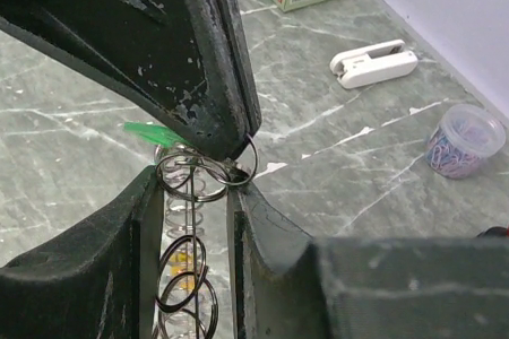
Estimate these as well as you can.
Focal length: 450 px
Input: To bring the white stapler to the middle of the view, should the viewport pan left or right?
Output: right
Input: If this photo were rotated 90 degrees clockwise, would the white stapler end up nearer the top or bottom?
Output: bottom
